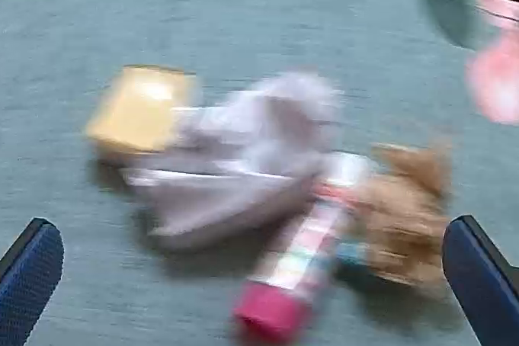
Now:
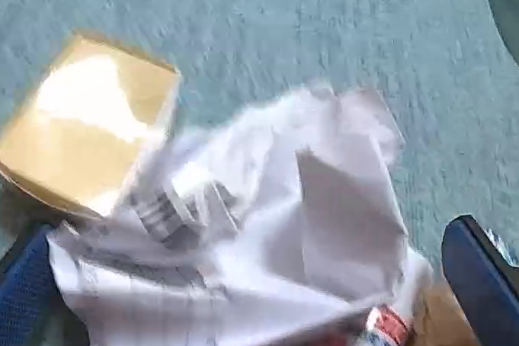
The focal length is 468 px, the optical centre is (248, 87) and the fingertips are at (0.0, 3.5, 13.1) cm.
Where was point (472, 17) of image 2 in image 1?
[410, 15]
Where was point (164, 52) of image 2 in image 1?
[187, 70]
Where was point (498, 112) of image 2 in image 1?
[435, 75]
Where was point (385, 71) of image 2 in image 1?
[341, 61]
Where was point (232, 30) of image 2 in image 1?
[231, 51]
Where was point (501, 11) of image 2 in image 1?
[437, 6]
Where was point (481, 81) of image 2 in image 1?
[420, 57]
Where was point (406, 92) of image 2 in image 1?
[358, 73]
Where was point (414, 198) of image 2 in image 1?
[365, 136]
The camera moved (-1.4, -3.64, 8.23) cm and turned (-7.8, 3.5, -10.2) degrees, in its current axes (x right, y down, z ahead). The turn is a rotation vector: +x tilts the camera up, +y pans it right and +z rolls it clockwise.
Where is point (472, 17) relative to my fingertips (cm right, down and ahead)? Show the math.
Same point in image 1: (410, 15)
Lens distortion: too large to triangulate
Depth by eye ~ 22.7 cm
Right of the camera ~ 12.0 cm
Down from the camera ~ -3.7 cm
From the fingertips = (right, down, depth) - fingertips = (12.0, -3.7, 22.7) - (0.0, 3.5, 13.1) = (12.0, -7.2, 9.6) cm
Between the fingers? no
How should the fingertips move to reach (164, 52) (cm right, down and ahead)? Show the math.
Same point in image 1: (187, 70)
Lens distortion: small
Corrected for the turn = (187, 70) rotated by (7.8, -3.5, 10.2) degrees = (166, -8)
Parallax in y = -8 - 52 = -60 px
Pixels from centre = -8 - 87 = -95 px
Depth = (focal length * move down - pixels from centre * move ahead) / parallax = (468 * (-3.64) - (-95) * 8.23) / (-60) = (-1703.52 - (-781.85)) / (-60) = -921.67 / (-60) = 15.4 cm
Right of the camera = (x - centre x) * depth / focal length = (164 - 248) * 15.4 / 468 = -2.8 cm
Down from the camera = (y - centre y) * depth / focal length = (52 - 87) * 15.4 / 468 = -1.2 cm
From the fingertips = (right, down, depth) - fingertips = (-2.8, -1.2, 15.4) - (0.0, 3.5, 13.1) = (-2.8, -4.7, 2.3) cm
Between the fingers? no
